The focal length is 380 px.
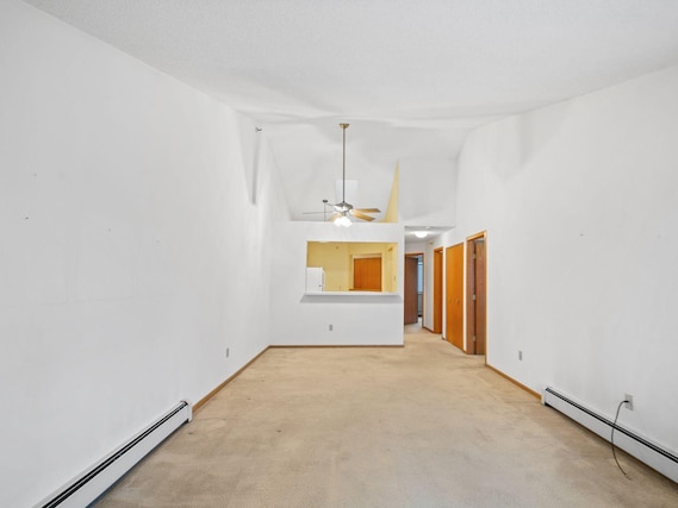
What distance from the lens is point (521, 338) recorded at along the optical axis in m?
4.19

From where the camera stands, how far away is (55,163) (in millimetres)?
1860

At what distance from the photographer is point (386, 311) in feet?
21.5

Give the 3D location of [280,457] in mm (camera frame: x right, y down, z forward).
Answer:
(-392, 1370, 2535)

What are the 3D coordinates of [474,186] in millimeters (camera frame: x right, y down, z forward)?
(2038, -1019, 5624)

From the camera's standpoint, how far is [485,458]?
253 centimetres

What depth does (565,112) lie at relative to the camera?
136 inches

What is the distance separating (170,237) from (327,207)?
549 cm

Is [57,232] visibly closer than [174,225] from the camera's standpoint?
Yes

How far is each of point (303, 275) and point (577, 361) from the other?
427cm

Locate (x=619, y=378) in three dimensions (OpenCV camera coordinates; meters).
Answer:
(2.09, 0.93, 2.79)

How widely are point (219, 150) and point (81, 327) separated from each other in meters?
2.32

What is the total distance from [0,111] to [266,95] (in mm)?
2191

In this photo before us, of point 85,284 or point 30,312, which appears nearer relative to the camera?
point 30,312

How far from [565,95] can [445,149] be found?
3006mm

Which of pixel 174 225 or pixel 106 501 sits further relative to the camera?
pixel 174 225

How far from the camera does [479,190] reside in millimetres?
5436

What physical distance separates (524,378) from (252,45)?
4074 millimetres

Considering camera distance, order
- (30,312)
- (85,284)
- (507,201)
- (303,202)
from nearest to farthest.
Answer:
(30,312)
(85,284)
(507,201)
(303,202)

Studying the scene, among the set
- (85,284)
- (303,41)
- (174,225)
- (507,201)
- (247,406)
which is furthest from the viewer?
(507,201)

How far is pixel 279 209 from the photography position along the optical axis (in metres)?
7.05

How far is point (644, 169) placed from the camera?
2.62 meters

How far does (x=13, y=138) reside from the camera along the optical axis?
166 cm
